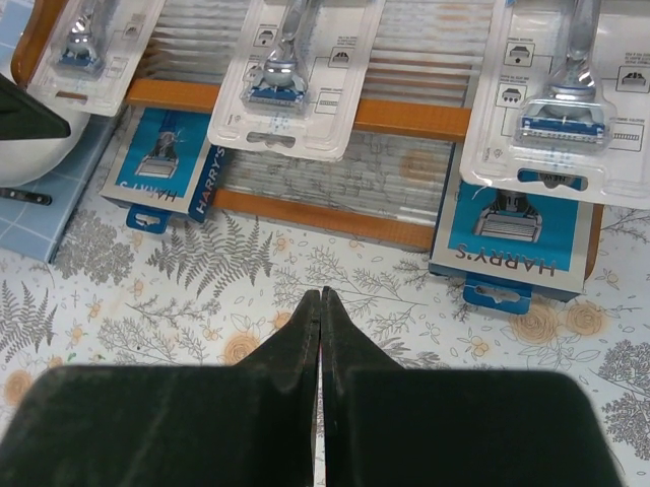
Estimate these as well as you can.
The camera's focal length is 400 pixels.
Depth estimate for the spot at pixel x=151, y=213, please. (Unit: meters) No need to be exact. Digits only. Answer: 0.42
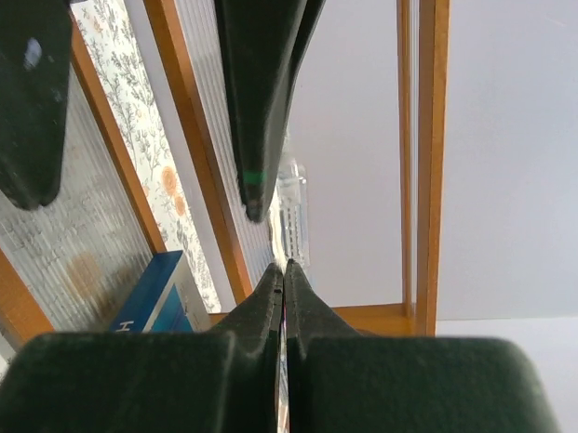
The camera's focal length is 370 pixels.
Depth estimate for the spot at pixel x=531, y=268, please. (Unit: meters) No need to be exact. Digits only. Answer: 0.53
